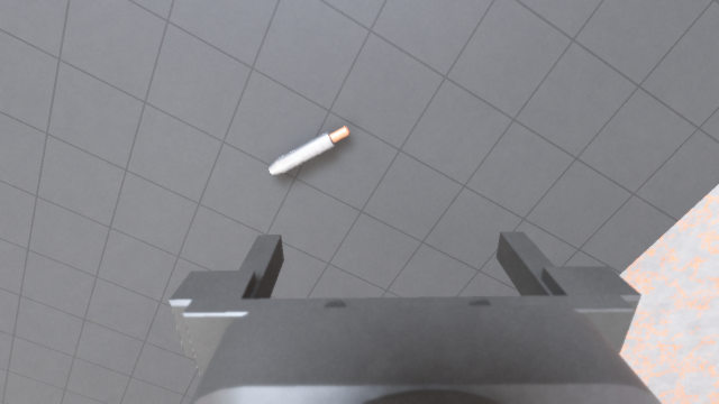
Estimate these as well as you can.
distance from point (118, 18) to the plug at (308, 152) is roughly 11.6 centimetres
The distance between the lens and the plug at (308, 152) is 19.6 centimetres.
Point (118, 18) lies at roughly 17.7 centimetres from the camera.
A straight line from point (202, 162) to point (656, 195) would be 27.6 centimetres long.
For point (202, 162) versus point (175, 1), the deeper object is point (202, 162).
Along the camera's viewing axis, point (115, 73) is 18.9 centimetres out.
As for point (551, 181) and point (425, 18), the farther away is point (551, 181).
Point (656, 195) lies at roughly 21.3 centimetres from the camera.
